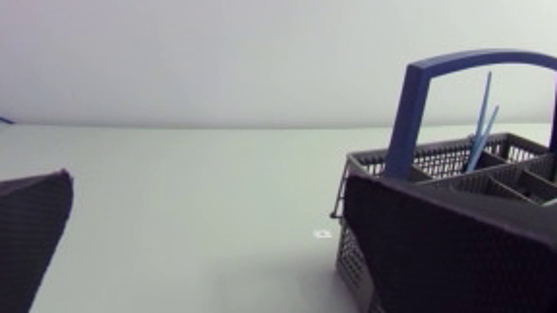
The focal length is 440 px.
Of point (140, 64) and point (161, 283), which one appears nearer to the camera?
point (161, 283)

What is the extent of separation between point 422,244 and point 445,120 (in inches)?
35.50

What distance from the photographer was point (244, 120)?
81.9 centimetres

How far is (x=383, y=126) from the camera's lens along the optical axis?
868mm

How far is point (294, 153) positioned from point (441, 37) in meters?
0.408

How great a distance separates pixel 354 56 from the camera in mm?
814

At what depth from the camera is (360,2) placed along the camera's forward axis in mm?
776

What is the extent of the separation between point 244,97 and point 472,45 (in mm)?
502

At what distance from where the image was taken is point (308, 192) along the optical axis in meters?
0.574

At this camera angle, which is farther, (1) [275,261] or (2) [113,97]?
(2) [113,97]

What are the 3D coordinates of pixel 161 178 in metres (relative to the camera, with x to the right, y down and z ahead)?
(-0.157, 0.032, 0.580)

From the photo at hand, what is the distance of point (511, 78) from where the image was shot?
911mm

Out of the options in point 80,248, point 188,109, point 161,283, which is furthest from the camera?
point 188,109

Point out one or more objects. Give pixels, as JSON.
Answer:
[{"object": "basket", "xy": [480, 170]}]

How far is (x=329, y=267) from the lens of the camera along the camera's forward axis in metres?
0.418

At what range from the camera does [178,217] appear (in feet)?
1.605

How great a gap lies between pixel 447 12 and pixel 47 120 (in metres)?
0.823

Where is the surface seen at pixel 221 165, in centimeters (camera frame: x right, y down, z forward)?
(-8.3, 1.3, 64.3)
